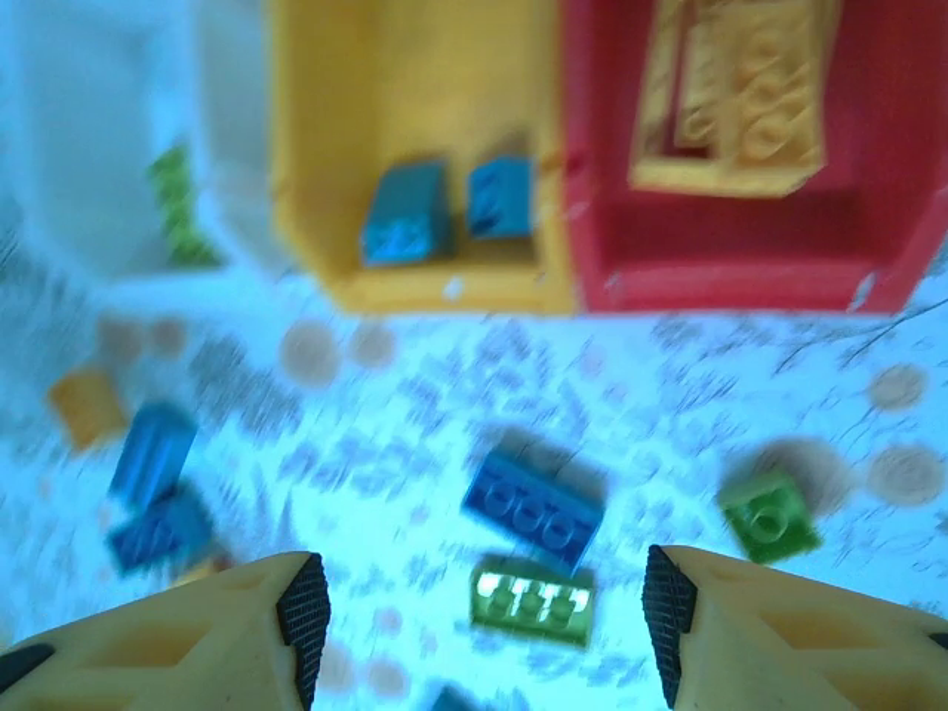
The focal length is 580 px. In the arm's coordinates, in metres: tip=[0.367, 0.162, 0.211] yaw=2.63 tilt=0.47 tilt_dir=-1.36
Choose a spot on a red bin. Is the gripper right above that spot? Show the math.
Red bin: pixel (711, 252)
Going straight down, the gripper lands at: (611, 392)
Offset right in the image ≈ 0.044 m
Offset up in the image ≈ 0.063 m
Image right, in the arm's axes = (cos(yaw), sin(yaw)) = (cos(2.63), sin(2.63)) = (-0.872, 0.490)
Image up, in the arm's axes = (-sin(yaw), cos(yaw)) = (-0.490, -0.872)
Move = offset right × image right + offset up × image up = 0.044 × (-0.872, 0.490) + 0.063 × (-0.490, -0.872) = (-0.069, -0.033) m
Target = tip + move = (0.367, 0.162) + (-0.069, -0.033) = (0.298, 0.129) m
Length of the move = √((-0.069)² + (-0.033)²) = 0.076 m
Lined up (within 0.02 m)? 0.076 ≥ 0.02, so no
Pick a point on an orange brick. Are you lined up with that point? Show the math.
Orange brick: pixel (733, 97)
Going straight down, the gripper lands at: (611, 392)
Offset right in the image ≈ 0.050 m
Offset up in the image ≈ 0.120 m
Image right, in the arm's axes = (cos(yaw), sin(yaw)) = (cos(2.63), sin(2.63)) = (-0.872, 0.490)
Image up, in the arm's axes = (-sin(yaw), cos(yaw)) = (-0.490, -0.872)
Move = offset right × image right + offset up × image up = 0.050 × (-0.872, 0.490) + 0.120 × (-0.490, -0.872) = (-0.102, -0.080) m
Target = tip + move = (0.367, 0.162) + (-0.102, -0.080) = (0.265, 0.082) m
Length of the move = √((-0.102)² + (-0.080)²) = 0.130 m
Lined up (within 0.02 m)? 0.130 ≥ 0.02, so no
